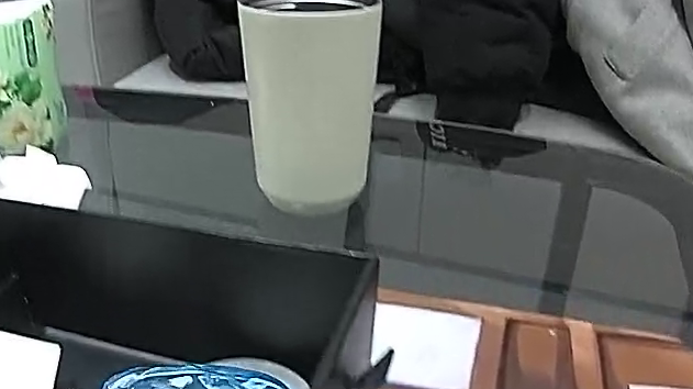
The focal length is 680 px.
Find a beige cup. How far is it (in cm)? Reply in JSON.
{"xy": [308, 35], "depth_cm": 35.1}
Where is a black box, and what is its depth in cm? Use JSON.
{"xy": [124, 293], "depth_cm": 28.7}
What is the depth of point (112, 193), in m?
0.459
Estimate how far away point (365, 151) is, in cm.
40.8
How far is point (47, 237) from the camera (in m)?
0.288
